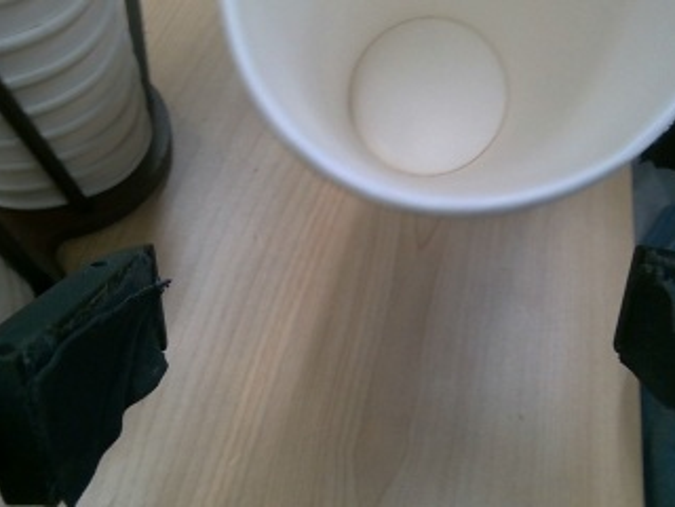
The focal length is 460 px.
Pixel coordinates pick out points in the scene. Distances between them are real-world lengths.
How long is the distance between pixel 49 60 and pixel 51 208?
0.254 feet

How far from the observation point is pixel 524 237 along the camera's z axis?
25.5 cm

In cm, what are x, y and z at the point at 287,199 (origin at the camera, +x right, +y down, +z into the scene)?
(-2.5, -2.8, 23.6)

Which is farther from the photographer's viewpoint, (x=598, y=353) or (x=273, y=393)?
(x=598, y=353)

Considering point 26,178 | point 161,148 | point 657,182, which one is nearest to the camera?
point 26,178

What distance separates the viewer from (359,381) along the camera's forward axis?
0.20 m

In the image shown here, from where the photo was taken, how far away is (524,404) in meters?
0.21

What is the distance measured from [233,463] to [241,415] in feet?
0.06

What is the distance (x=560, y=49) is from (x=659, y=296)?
0.08 m

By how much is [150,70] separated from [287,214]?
115 millimetres

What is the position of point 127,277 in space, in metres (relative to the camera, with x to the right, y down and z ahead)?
(-0.034, 0.004, 0.075)

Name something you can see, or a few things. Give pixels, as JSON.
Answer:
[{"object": "cup", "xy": [441, 96]}]

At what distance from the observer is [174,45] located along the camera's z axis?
26.5cm

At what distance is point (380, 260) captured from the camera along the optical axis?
232 millimetres

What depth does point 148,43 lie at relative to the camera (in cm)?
26.2

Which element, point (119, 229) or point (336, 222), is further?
point (336, 222)

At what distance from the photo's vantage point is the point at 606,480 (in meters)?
0.21

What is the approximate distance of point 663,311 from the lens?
74mm
